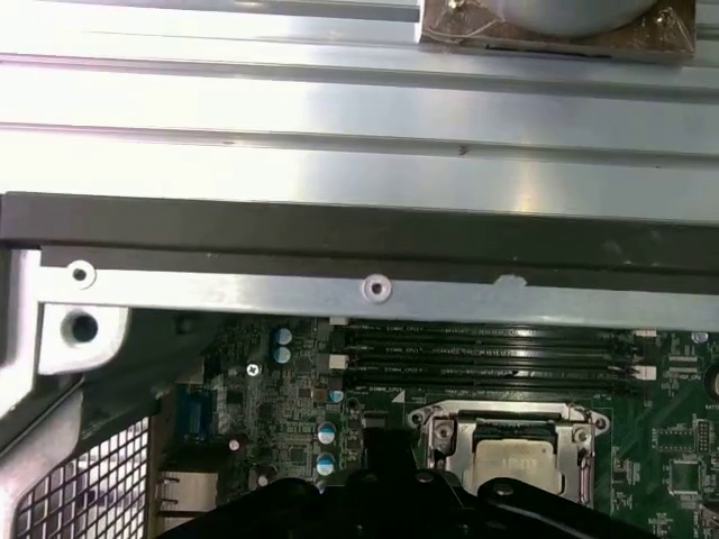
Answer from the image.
In this image, the depth of pixel 114,313 is roughly 0.08 metres.
Measured from the camera, the farther of pixel 535,268 and pixel 503,108 is pixel 503,108.
The depth offset of pixel 343,153 relative to pixel 156,217 is 0.18 metres.
Pixel 193,345 appears at a camera distance of 0.16 metres.
Relative to the camera, pixel 710,172 sits at a depth of 0.26 metres.
Taking depth into account, pixel 535,268 and pixel 710,172 are 0.26 metres apart.
